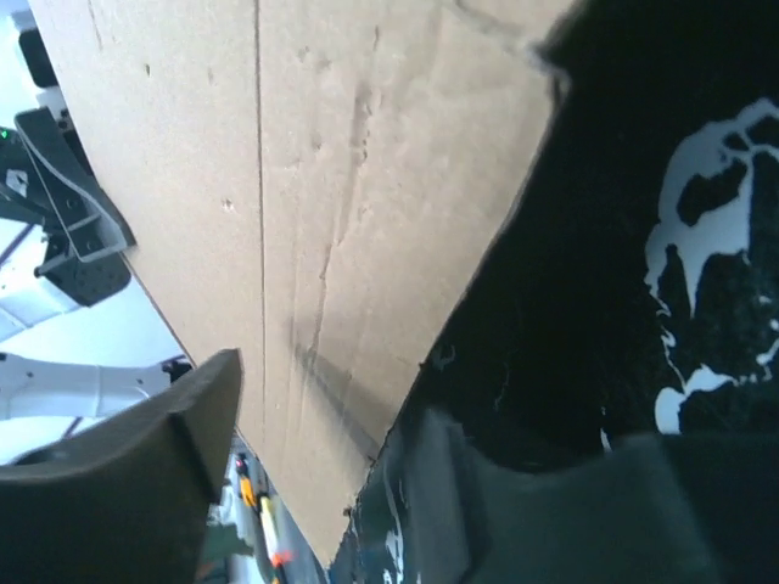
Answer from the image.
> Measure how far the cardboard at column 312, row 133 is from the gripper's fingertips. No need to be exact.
around 0.07 metres
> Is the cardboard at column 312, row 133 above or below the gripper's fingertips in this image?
above
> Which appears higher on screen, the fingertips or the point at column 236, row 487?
the fingertips
